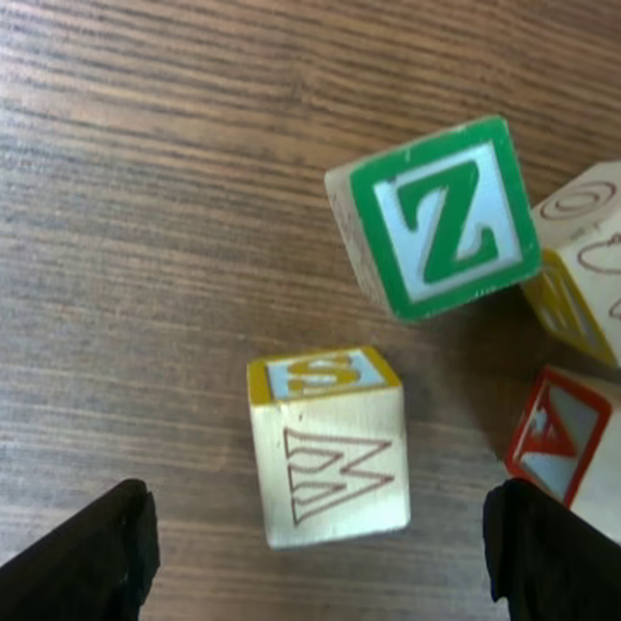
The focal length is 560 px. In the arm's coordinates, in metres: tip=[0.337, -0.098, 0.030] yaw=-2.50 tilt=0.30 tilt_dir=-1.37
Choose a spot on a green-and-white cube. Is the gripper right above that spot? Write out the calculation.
Green-and-white cube: at (430, 200)
Where the gripper would land: (316, 477)
Gap right in the picture ~ 0.020 m
Gap up in the picture ~ 0.051 m
Picture right, in the arm's axes = (cos(yaw), sin(yaw)) = (cos(-2.50), sin(-2.50)) = (-0.801, -0.598)
Picture up, in the arm's axes = (-sin(yaw), cos(yaw)) = (0.598, -0.801)
Move = gap right * picture right + gap up * picture up = 0.020 * (-0.801, -0.598) + 0.051 * (0.598, -0.801) = (0.014, -0.053) m
Target = tip + move = (0.337, -0.098) + (0.014, -0.053) = (0.351, -0.151) m
Length of the move = sqrt(0.014**2 + (-0.053)**2) = 0.055 m
Lined up (within 0.02 m)? 0.055 >= 0.02, so no
